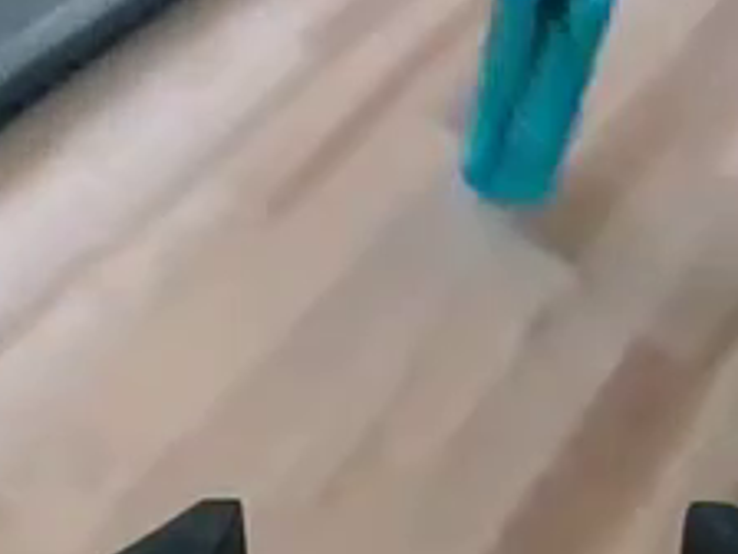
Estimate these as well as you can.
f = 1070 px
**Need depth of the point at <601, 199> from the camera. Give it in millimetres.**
The camera is 566 mm from the point at <601, 199>.

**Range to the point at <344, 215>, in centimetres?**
It's roughly 53.9 cm from the lens.

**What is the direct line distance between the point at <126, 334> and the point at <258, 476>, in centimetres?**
Roughly 9.3 cm in a straight line.

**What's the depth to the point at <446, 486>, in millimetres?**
Its depth is about 448 mm.

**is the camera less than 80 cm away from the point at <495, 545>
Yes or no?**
yes

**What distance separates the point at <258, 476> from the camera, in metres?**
The point at <258, 476> sits about 0.442 m away.

